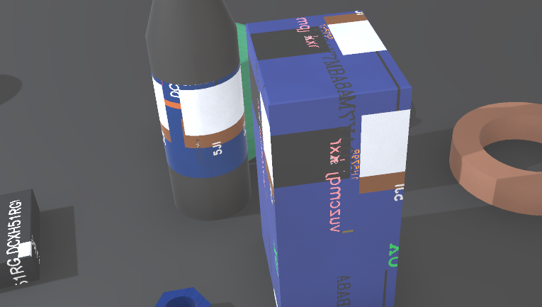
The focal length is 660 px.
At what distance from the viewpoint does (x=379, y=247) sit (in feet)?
1.21

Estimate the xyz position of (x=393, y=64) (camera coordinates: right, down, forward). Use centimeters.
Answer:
(6.0, -4.4, 32.8)

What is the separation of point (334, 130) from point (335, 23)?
0.08m

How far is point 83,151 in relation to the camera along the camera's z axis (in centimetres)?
57.2

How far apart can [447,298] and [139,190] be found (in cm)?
24.7

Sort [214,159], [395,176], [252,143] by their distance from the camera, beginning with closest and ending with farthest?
[395,176]
[214,159]
[252,143]

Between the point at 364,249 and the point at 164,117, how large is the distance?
0.17 metres

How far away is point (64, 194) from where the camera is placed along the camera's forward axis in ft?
1.72

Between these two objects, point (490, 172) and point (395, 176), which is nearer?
point (395, 176)

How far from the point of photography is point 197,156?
456mm

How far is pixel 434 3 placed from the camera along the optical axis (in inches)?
30.81

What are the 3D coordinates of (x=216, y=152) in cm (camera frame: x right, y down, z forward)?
(-3.8, -0.1, 45.6)

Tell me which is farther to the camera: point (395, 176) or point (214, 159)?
point (214, 159)

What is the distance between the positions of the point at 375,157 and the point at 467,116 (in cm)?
23.8

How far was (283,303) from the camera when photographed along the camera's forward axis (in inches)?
15.09

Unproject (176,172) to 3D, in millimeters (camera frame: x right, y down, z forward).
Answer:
(-68, 14, 475)

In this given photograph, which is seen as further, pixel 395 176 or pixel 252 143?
pixel 252 143

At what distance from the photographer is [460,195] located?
0.50 m

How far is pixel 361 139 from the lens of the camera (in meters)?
0.32

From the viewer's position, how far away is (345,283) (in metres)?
0.38

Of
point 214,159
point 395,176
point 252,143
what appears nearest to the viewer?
point 395,176

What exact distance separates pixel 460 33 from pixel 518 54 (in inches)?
2.79

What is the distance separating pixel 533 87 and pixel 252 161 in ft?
0.91
